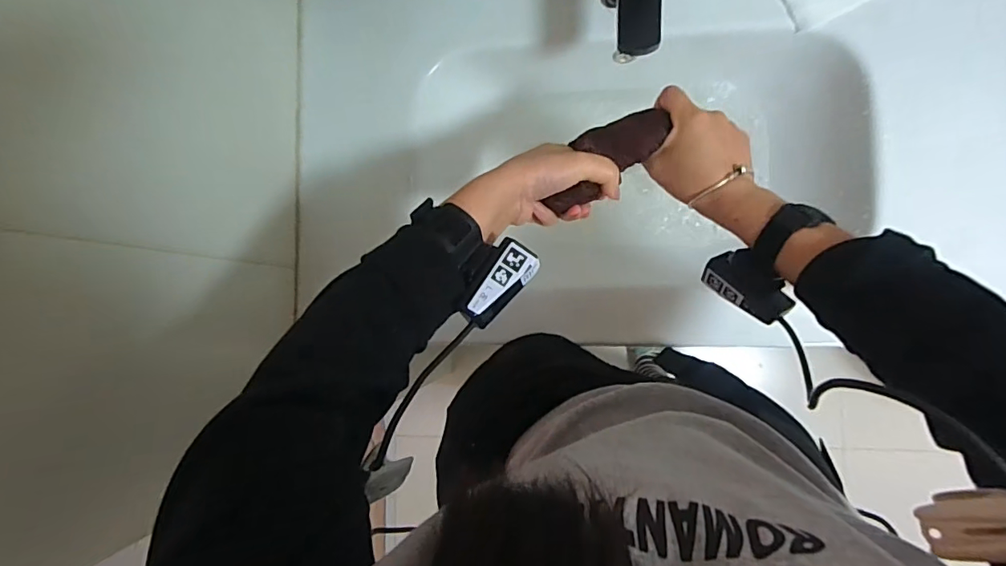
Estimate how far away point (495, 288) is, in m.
0.38
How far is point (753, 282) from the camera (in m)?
0.41
